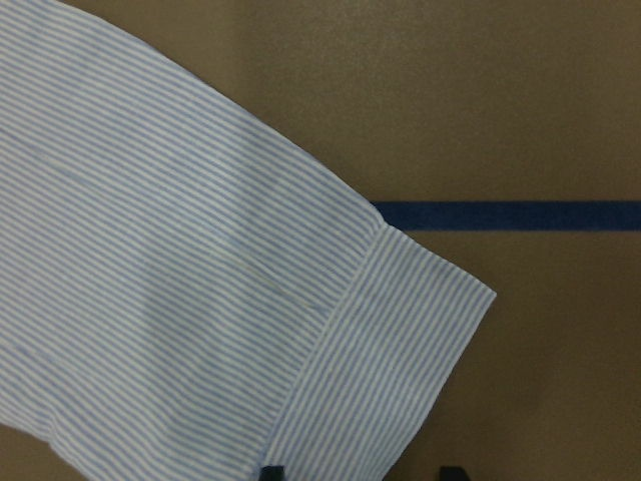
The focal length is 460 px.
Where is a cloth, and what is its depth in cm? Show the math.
Location: (216, 316)
Endpoints: (53, 449), (267, 127)
Size in pixels = √((267 - 53)² + (449 - 127)²) = 387 px
Real size ≈ 13.2 cm
Distance = focal length × real size / size in pixels = 460 × 13.2 / 387 = 15.7 cm
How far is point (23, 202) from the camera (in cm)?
16.4
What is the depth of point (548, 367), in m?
0.152
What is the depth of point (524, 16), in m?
0.152
